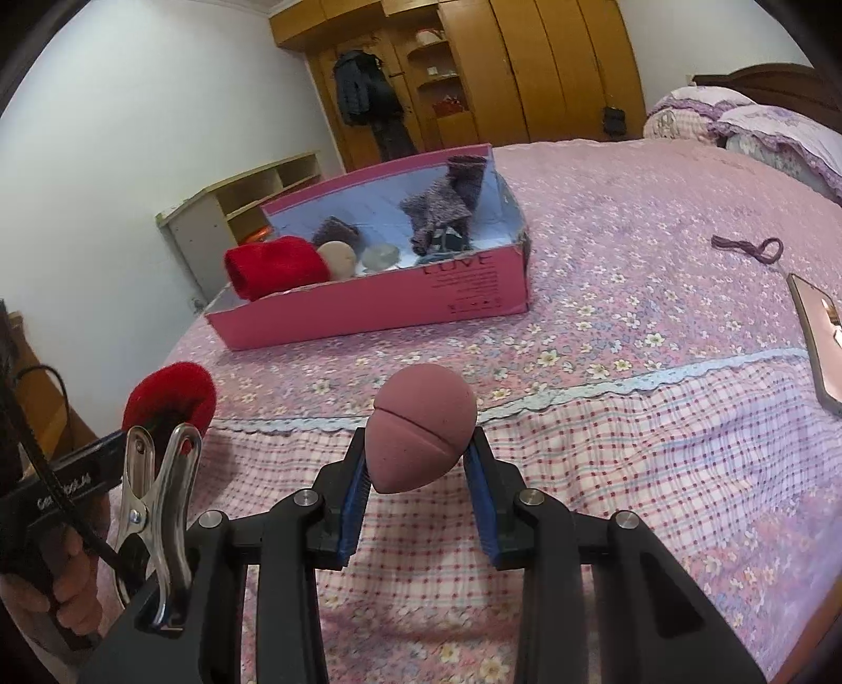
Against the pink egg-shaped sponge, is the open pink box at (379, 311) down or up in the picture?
Up

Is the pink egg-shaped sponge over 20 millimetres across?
Yes

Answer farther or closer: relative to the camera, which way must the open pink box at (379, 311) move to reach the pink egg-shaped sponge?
Closer

